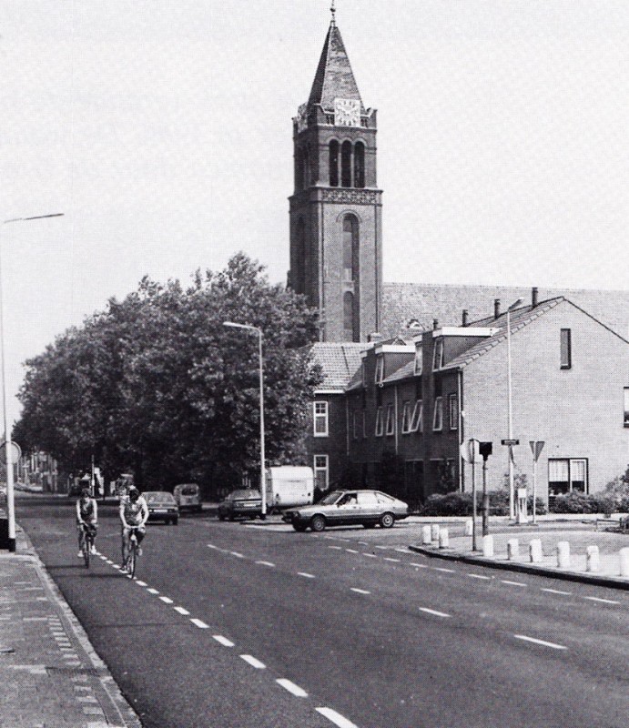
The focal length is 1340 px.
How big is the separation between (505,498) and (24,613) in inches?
1537

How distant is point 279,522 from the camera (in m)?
54.9

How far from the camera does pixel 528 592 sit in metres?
21.6

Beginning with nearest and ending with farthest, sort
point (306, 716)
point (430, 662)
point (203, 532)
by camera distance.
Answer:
point (306, 716)
point (430, 662)
point (203, 532)

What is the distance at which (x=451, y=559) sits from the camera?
30.1 m

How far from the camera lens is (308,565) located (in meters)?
28.5

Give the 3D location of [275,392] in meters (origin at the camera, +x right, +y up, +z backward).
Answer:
(-1.80, -1.32, -61.59)

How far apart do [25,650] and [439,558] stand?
58.8 feet

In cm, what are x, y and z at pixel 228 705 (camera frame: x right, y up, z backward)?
(-70, -279, -1090)

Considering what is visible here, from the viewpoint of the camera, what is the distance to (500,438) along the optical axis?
58.3 metres

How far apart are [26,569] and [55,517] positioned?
3831cm

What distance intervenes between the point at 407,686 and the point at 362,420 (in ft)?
203

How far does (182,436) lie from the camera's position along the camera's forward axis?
63188 mm

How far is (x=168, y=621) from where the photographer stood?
57.2 feet

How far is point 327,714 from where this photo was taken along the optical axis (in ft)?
34.1

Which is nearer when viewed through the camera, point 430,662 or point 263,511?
point 430,662

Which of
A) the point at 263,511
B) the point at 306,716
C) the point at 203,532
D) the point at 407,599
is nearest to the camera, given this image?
the point at 306,716

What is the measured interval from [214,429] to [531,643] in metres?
48.3

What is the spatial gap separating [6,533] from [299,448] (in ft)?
102

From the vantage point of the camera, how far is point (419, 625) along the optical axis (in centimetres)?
1672

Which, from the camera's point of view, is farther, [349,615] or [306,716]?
[349,615]

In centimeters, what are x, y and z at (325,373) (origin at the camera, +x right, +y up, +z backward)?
(63, -55, -7750)

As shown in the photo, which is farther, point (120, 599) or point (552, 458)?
point (552, 458)
